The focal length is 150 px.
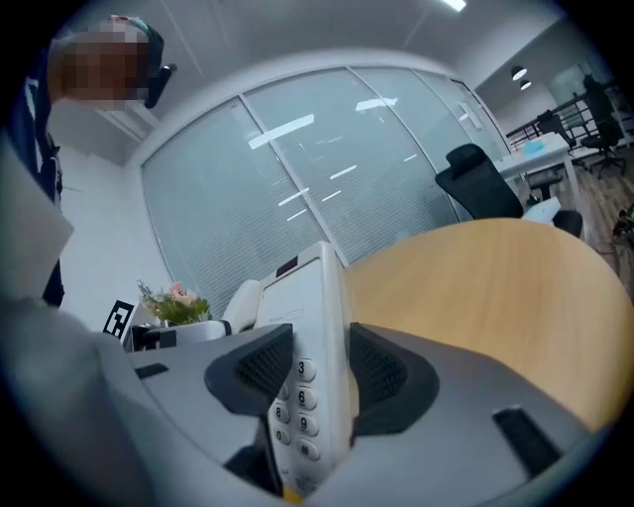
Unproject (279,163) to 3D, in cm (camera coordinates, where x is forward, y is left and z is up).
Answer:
(86.8, 25.4, 57.4)

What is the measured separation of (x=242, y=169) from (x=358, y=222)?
32.72 inches

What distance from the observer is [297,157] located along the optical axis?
0.877 meters

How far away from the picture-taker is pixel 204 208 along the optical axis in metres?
0.818

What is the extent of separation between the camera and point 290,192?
88.1cm

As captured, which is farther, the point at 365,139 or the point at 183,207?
the point at 365,139

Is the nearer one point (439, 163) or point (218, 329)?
point (218, 329)

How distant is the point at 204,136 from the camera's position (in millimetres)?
796

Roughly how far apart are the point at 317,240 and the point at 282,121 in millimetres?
907

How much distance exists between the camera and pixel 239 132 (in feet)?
2.717

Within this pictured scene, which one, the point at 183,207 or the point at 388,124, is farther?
the point at 388,124

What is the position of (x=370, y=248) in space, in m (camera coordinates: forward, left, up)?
(0.941, -0.335, 0.030)

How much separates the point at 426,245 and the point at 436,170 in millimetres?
1039

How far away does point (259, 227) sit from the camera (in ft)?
2.829

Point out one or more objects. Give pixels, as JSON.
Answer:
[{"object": "numbered keys", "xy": [302, 396]}]

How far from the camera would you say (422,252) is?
18.84 inches

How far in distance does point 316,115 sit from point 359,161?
1.626 ft

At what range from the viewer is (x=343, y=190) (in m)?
0.915
